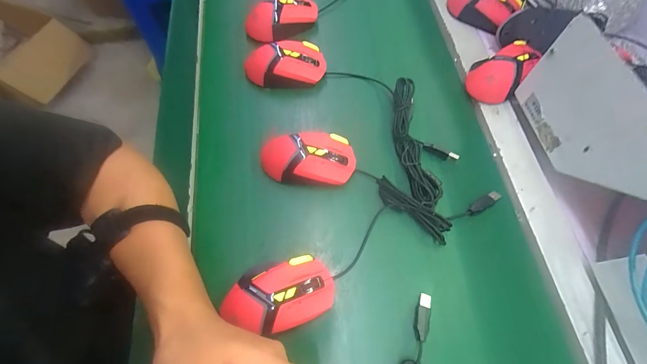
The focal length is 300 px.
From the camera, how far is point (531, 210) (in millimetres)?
373

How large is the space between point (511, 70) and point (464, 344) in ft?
1.224

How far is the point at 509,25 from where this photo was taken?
1.538 ft

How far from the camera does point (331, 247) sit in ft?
1.163

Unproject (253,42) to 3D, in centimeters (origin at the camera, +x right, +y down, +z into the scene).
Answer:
(-12.1, -24.2, 51.2)

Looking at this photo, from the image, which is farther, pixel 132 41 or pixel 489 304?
pixel 132 41

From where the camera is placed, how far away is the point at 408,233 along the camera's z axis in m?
0.361

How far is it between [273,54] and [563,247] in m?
0.458

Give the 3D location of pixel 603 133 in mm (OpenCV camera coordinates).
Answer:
(295, -51, 312)

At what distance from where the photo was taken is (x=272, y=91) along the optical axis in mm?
462

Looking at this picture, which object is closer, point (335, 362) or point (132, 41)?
point (335, 362)

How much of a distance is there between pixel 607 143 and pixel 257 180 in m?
0.393

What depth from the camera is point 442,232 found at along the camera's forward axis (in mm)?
348

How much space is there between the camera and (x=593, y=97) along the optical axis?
0.321 metres

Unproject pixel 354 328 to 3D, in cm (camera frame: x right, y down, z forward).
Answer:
(3.4, 15.9, 32.2)

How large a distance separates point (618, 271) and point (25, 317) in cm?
55.0

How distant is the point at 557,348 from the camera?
32.0 cm

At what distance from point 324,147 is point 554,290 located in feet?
1.023

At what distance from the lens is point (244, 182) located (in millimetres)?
391

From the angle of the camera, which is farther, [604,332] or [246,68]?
[246,68]

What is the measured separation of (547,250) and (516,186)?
85 mm

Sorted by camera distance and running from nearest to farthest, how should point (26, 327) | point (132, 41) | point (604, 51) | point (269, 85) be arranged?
point (26, 327) < point (604, 51) < point (269, 85) < point (132, 41)

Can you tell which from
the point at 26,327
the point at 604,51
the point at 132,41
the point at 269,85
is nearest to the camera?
the point at 26,327
